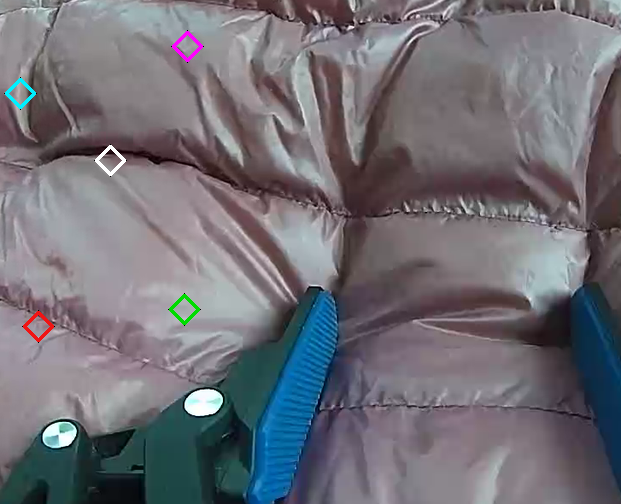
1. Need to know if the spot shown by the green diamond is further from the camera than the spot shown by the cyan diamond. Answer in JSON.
{"value": false}
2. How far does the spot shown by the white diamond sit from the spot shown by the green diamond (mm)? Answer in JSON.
{"value_mm": 51}
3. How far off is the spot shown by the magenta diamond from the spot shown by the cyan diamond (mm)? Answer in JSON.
{"value_mm": 65}
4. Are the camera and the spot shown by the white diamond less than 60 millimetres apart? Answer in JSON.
{"value": false}
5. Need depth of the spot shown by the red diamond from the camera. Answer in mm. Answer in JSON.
{"value_mm": 121}
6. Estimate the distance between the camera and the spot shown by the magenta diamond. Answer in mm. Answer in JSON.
{"value_mm": 141}
